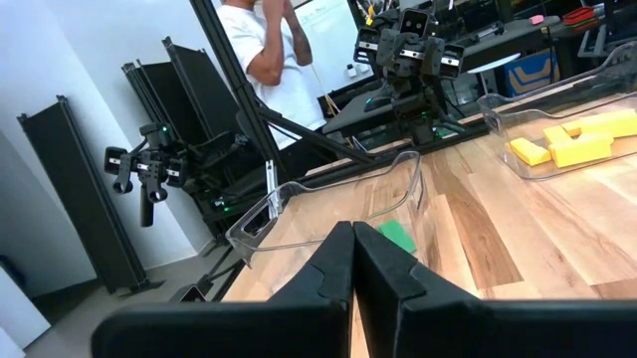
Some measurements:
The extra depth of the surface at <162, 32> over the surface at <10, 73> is 1.7ft.
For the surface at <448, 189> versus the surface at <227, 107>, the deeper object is the surface at <227, 107>.
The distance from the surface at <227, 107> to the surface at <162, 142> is 7.9ft.
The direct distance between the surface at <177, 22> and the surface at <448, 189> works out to 11.3ft.
